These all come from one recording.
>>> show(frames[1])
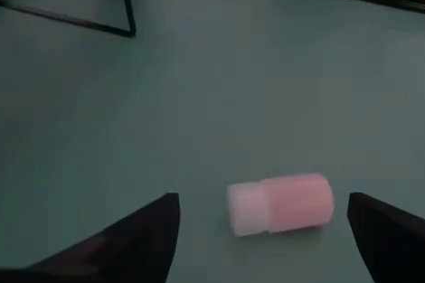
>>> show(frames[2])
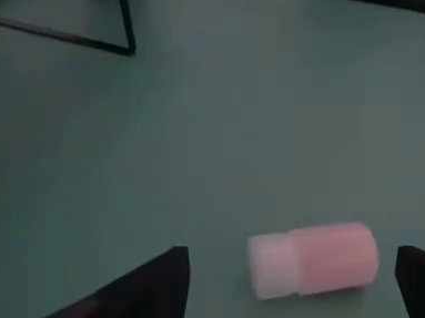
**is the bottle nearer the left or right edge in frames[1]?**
right

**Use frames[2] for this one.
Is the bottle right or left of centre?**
right

